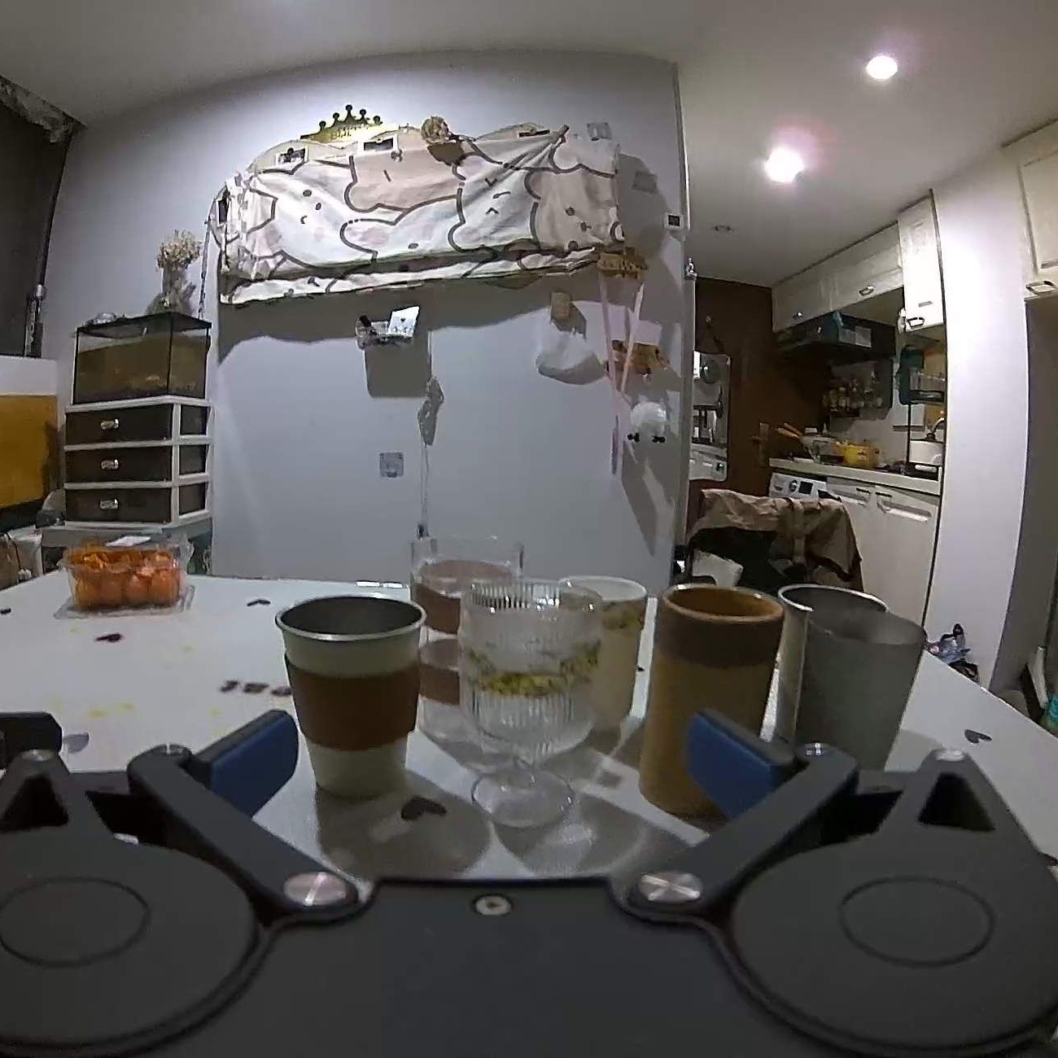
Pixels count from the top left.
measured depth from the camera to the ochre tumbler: 0.295 metres
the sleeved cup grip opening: 0.070 metres
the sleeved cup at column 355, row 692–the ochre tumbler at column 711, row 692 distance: 0.185 metres
